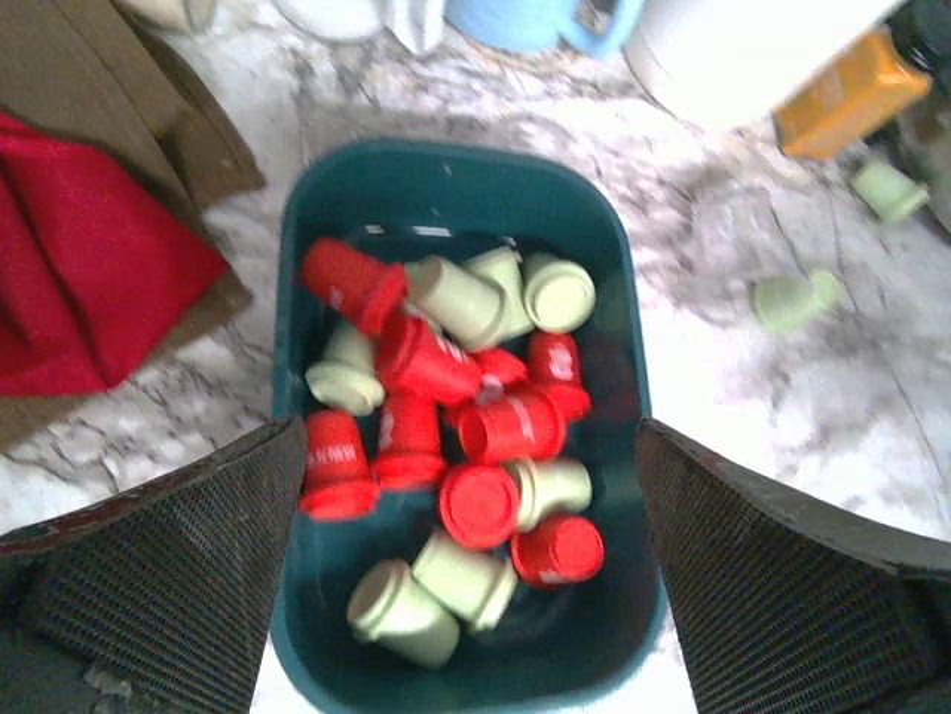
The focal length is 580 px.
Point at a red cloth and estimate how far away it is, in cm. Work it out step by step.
Location: (104, 271)
Edge pixels: (113, 161), (113, 386)
Span in the image = 386 − 161 = 225 px
Actual span ≈ 9.8 cm
Distance = focal length × actual span ÷ span in the image = 580 × 9.8 ÷ 225 = 25.3 cm
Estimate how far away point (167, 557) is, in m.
0.086
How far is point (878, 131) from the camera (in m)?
0.453
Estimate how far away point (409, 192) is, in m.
0.294
